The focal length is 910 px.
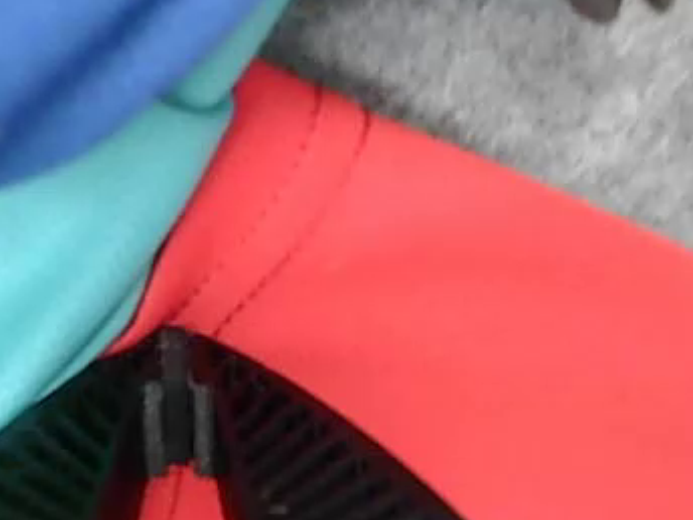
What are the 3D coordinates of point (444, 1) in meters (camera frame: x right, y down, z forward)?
(0.013, -0.035, 0.125)

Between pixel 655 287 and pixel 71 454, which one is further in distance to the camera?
pixel 655 287

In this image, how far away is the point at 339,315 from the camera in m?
0.132

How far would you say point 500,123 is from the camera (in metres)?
0.132

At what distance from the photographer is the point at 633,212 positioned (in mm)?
140

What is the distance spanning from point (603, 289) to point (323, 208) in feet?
0.143

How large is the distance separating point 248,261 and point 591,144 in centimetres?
5.2

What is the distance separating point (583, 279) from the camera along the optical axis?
0.447ft

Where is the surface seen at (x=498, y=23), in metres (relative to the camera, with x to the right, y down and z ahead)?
(0.020, -0.032, 0.125)

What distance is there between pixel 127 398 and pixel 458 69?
0.203 ft

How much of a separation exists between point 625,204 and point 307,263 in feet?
0.157

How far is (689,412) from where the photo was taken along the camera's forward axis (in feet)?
0.479

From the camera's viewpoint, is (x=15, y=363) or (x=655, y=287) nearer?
(x=15, y=363)

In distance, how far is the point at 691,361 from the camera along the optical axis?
0.144m

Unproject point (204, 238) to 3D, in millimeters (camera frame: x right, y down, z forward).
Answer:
(-19, -3, 122)

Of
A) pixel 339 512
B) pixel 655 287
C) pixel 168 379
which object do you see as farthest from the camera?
pixel 655 287

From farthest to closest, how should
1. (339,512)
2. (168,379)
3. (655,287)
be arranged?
(655,287) → (168,379) → (339,512)

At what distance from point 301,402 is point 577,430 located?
5.0 cm

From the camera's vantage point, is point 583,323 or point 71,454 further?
point 583,323

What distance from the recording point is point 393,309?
13.3cm

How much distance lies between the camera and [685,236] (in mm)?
142

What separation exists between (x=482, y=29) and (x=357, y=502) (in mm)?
65

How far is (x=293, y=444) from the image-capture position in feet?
0.348
